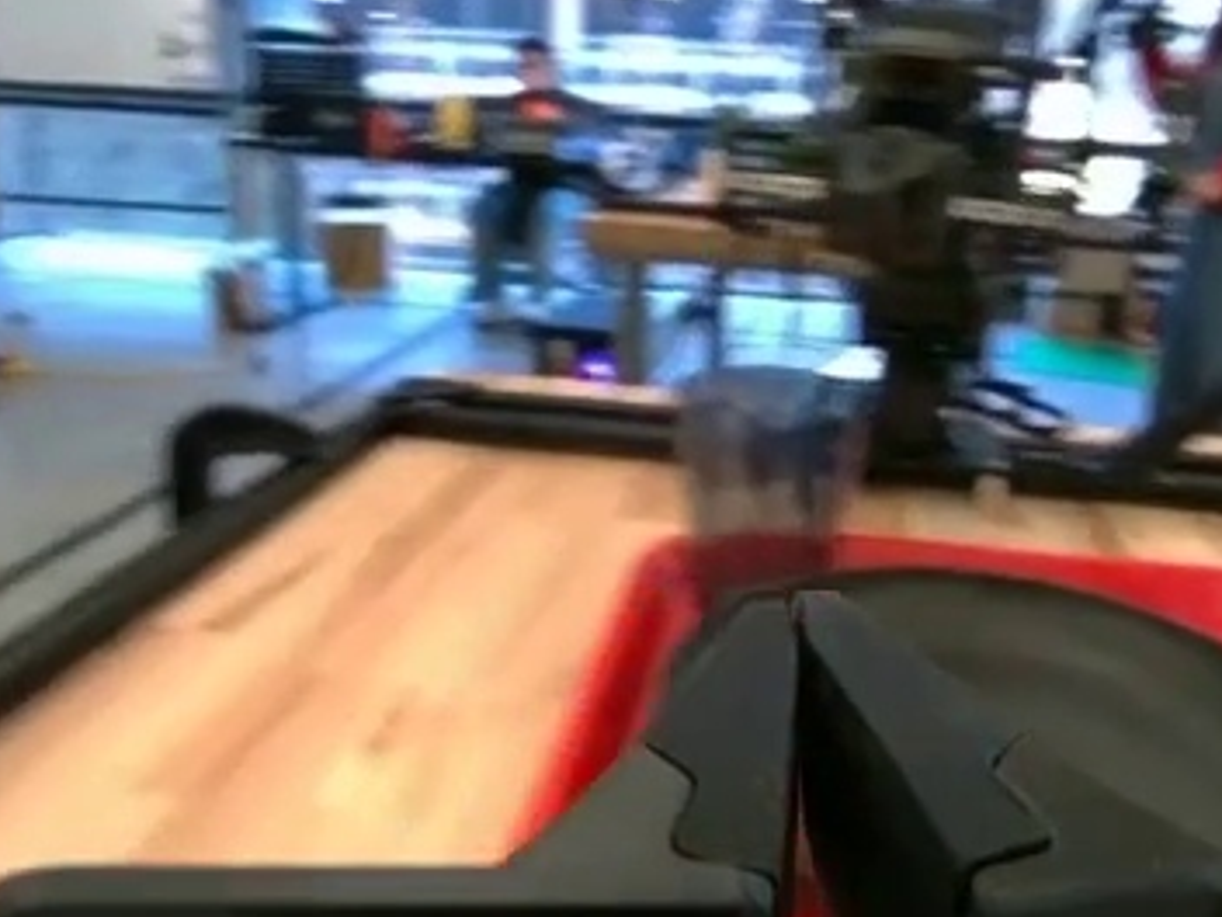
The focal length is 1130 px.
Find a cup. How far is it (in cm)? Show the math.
Pixel: (768, 435)
Opposite edges: (689, 488), (855, 488)
Span in the image = 855 - 689 = 166 px
Actual span ~ 7.7 cm
Distance from the camera = focal length * actual span / span in the image = 1130 * 7.7 / 166 = 52.4 cm
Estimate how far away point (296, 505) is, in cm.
66.3
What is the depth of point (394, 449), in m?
0.77
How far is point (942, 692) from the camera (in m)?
0.08
